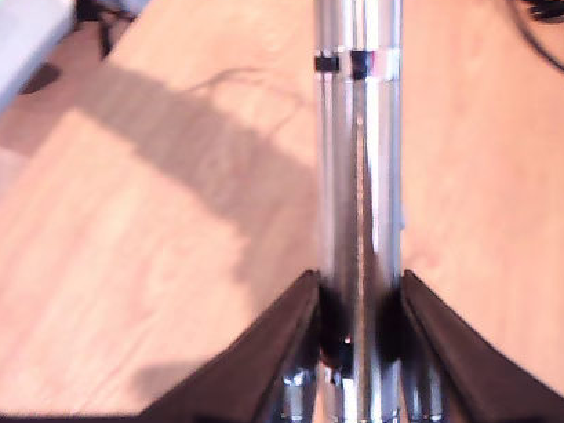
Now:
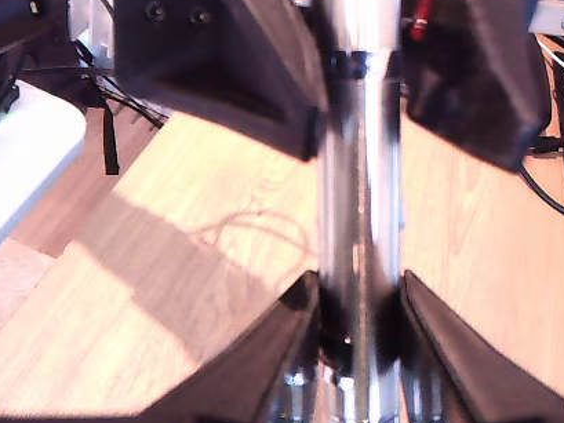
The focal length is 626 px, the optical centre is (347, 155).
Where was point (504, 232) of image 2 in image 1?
[509, 95]
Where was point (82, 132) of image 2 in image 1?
[67, 6]
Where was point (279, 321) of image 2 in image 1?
on the gripper
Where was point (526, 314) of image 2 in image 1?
[532, 173]
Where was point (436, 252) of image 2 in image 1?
[440, 116]
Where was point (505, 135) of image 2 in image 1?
moved
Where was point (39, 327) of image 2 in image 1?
[42, 191]
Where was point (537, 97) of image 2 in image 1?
moved
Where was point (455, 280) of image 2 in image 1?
[460, 142]
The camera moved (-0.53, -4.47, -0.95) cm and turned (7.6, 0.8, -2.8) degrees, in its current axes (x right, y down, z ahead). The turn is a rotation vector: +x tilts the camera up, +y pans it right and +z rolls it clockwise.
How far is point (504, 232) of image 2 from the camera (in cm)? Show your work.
Same point in image 1: (509, 95)
Lens distortion: small
With the camera's turn undone = (509, 95) rotated by (-7.6, -0.8, 2.8) degrees = (500, 186)
Shift in y = 186 - 232 = -46 px
Pixels from centre = 186 - 155 = 31 px
Depth = (focal length * move down - pixels from centre * move ahead) / shift = (626 * (-4.47) - 31 * (-0.95)) / (-46) = (-2798.22 - (-29.45)) / (-46) = -2768.77 / (-46) = 60.2 cm
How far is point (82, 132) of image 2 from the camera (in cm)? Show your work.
Same point in image 1: (67, 6)
Lens distortion: small
With the camera's turn undone = (67, 6) rotated by (-7.6, -0.8, 2.8) degrees = (69, 78)
Shift in y = 78 - 132 = -54 px
Pixels from centre = 78 - 155 = -77 px
Depth = (focal length * move down - pixels from centre * move ahead) / shift = (626 * (-4.47) - (-77) * (-0.95)) / (-54) = (-2798.22 - 73.15) / (-54) = -2871.37 / (-54) = 53.2 cm
